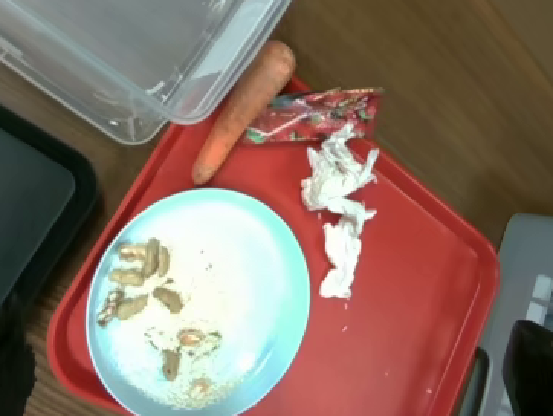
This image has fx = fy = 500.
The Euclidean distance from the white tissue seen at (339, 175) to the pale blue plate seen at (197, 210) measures 13 centimeters.
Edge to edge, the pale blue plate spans 18 centimeters.
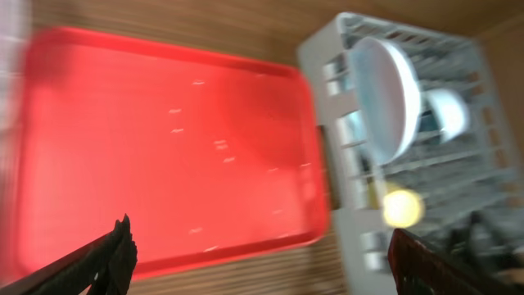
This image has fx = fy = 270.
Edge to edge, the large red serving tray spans 40 centimeters.
